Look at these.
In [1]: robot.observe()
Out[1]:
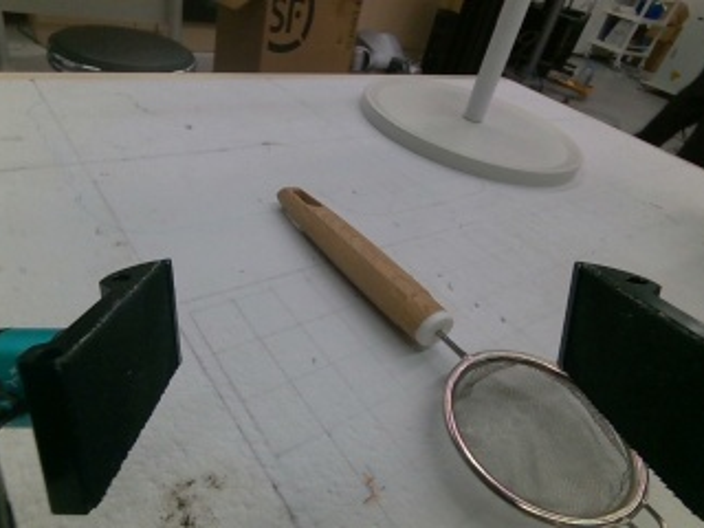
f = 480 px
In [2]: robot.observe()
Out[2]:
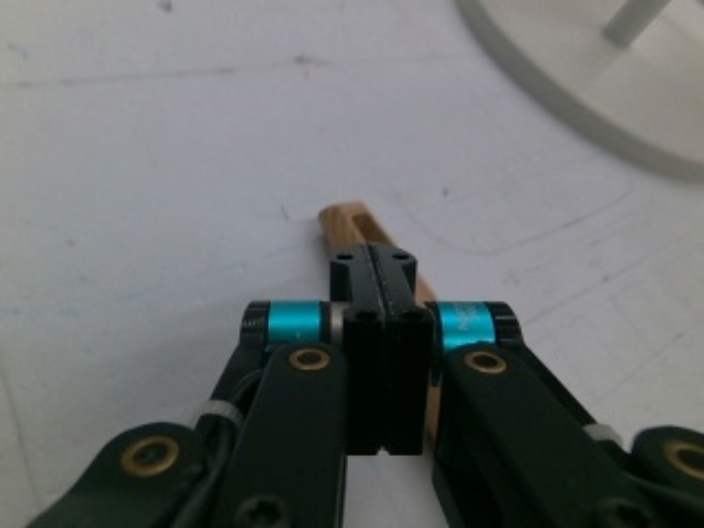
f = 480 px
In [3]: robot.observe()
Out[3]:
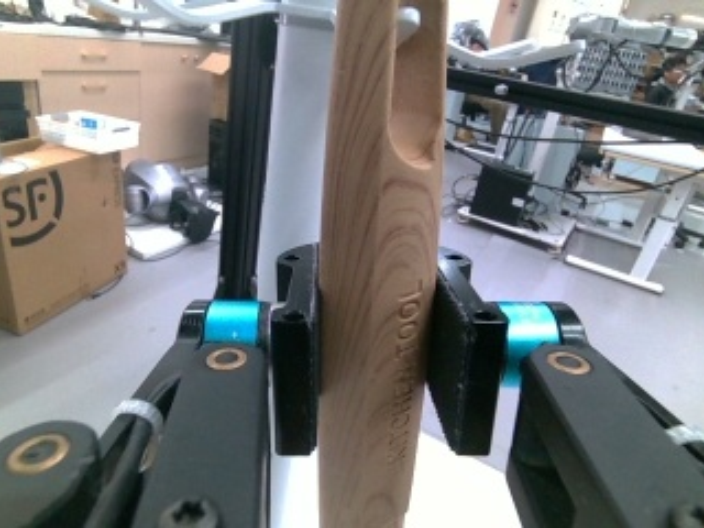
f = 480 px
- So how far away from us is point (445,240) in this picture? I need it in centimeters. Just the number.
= 278.6
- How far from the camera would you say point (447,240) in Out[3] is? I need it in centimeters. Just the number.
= 279.0
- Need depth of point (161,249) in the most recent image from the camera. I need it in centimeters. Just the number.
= 206.3
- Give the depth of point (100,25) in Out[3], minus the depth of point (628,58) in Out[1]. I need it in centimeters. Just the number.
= -271.6
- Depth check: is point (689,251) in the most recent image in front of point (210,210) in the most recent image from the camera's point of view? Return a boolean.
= False
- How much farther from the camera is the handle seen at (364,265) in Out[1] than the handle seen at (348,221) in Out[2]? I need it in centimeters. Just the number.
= 9.1
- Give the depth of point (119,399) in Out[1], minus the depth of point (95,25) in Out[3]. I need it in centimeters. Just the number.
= -227.9
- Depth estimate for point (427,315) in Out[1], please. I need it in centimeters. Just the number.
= 20.6
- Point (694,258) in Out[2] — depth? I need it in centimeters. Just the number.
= 22.3
